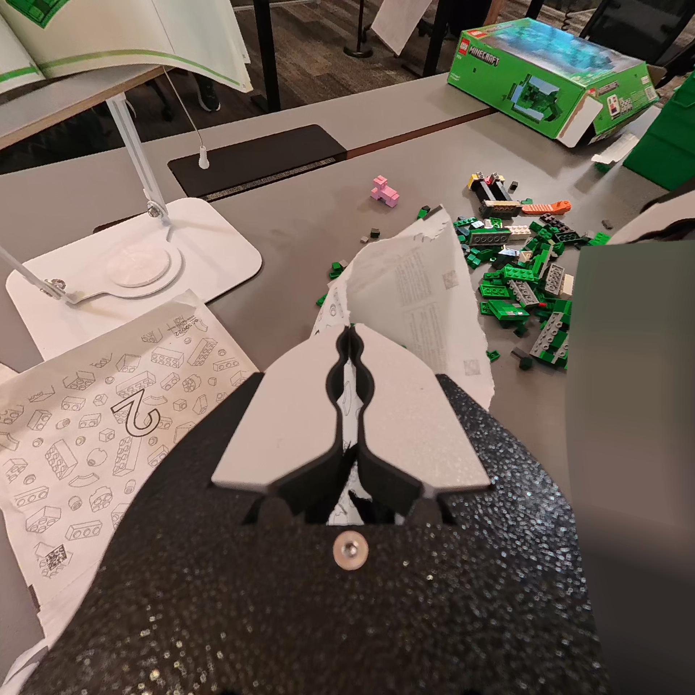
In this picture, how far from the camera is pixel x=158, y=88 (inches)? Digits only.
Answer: 67.2
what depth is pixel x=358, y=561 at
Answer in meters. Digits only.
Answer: 0.051
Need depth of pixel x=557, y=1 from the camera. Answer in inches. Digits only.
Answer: 131.0
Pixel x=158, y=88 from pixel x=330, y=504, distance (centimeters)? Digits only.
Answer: 246.5
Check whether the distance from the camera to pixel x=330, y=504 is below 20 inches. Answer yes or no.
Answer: Yes.
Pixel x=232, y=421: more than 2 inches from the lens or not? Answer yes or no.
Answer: Yes.
